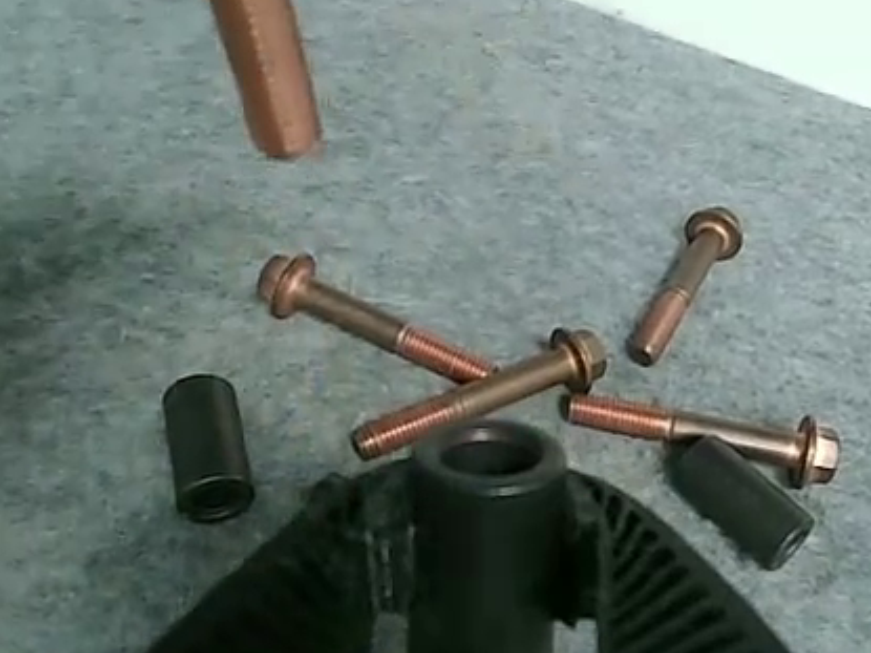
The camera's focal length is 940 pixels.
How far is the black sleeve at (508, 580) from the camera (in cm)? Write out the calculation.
Actual span ≈ 2.1 cm
Edge pixels: (411, 582), (579, 580)
Apparent span = √((579 - 411)² + (582 - 580)²) = 168 px
Distance = focal length × actual span / apparent span = 940 × 2.1 / 168 = 11.8 cm
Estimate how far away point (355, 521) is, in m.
0.112
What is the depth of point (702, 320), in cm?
30.4
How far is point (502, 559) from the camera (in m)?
0.114
